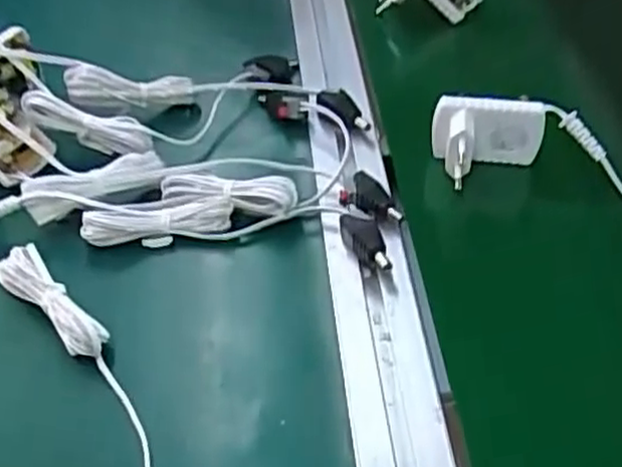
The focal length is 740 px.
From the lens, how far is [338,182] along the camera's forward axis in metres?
0.40

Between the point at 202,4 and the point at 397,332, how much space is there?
0.58 metres

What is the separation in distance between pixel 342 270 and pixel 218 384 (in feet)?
0.29

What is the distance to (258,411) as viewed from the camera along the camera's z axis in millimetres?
313

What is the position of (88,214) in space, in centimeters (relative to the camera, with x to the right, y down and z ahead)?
(-11.4, -0.9, 38.6)

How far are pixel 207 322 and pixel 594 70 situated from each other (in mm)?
534

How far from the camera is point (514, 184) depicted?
44.0 cm

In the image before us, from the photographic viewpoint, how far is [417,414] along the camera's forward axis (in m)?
0.31

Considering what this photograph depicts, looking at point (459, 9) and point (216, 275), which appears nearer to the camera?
point (216, 275)

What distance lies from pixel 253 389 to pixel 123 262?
0.390ft

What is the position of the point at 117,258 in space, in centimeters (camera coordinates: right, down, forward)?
(-10.3, 1.4, 39.7)

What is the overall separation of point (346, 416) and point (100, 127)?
0.23 metres

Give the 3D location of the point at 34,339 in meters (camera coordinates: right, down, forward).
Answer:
(-0.131, 0.051, 0.350)

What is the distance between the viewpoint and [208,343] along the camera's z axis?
1.106 ft

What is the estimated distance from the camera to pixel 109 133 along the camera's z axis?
438 millimetres

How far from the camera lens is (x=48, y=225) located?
40.8cm

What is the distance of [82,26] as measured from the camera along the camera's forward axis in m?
0.89

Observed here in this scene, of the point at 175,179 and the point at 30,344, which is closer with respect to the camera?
the point at 30,344

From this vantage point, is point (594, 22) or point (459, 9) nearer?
point (459, 9)

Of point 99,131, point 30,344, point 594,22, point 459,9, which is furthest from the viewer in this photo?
point 594,22

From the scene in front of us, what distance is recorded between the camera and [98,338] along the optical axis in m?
0.33

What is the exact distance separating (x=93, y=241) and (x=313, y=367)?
0.14m

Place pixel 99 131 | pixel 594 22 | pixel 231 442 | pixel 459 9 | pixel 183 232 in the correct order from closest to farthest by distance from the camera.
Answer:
1. pixel 231 442
2. pixel 183 232
3. pixel 99 131
4. pixel 459 9
5. pixel 594 22
